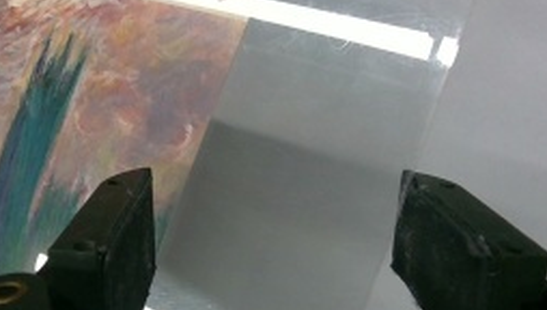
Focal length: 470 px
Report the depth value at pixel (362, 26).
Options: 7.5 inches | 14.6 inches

7.5 inches

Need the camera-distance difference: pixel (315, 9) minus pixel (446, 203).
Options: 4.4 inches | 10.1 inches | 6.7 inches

4.4 inches

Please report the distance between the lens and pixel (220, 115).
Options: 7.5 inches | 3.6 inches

7.5 inches

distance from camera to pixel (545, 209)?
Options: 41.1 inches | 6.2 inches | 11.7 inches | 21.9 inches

6.2 inches

